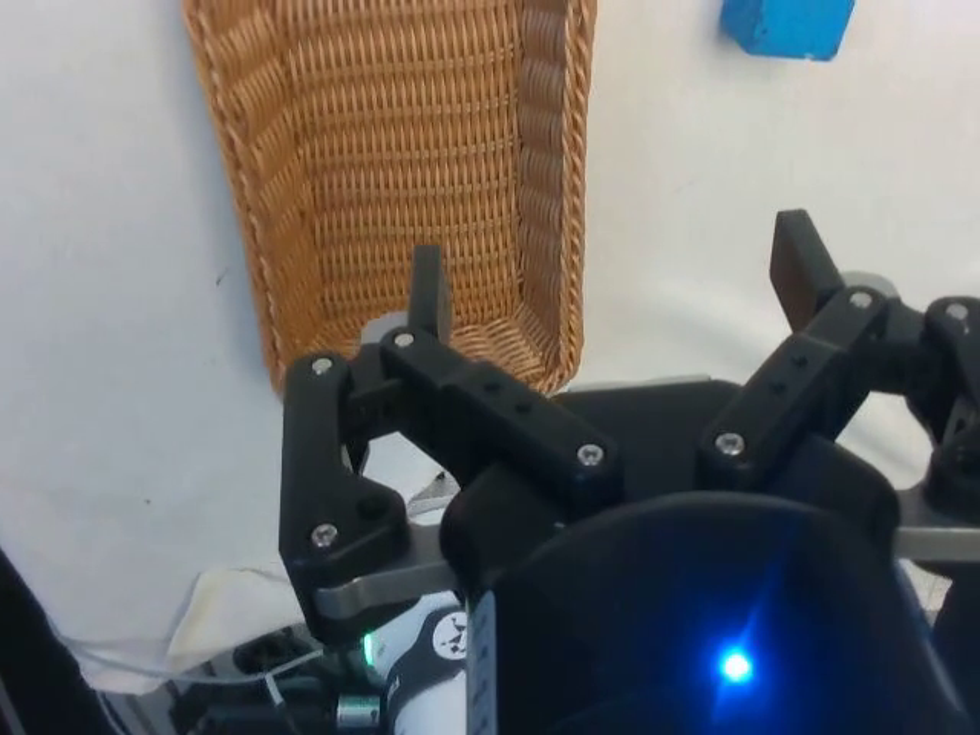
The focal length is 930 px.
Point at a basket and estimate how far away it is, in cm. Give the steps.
Position in the image: (401, 170)
Endpoints: (235, 195), (582, 195)
Size in the image = 582 - 235 = 347 px
True size ≈ 18.5 cm
Depth = focal length · true size / size in the image = 930 · 18.5 / 347 = 49.6 cm
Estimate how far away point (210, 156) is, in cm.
54.0
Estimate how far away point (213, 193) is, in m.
0.554
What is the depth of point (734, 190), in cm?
59.4
